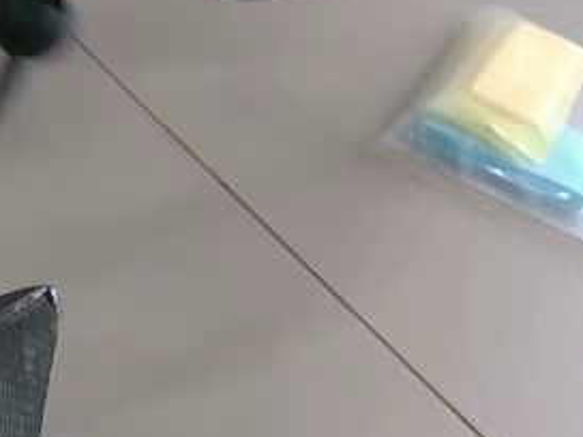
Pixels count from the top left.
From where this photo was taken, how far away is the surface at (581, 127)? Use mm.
approximately 408 millimetres
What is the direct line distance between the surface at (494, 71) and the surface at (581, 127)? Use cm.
approximately 4.9 centimetres
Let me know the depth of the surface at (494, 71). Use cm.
approximately 41.6 centimetres
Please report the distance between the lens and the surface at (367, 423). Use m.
approximately 0.240 metres
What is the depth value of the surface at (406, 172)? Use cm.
approximately 34.5 centimetres
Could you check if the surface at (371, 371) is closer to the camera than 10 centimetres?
no
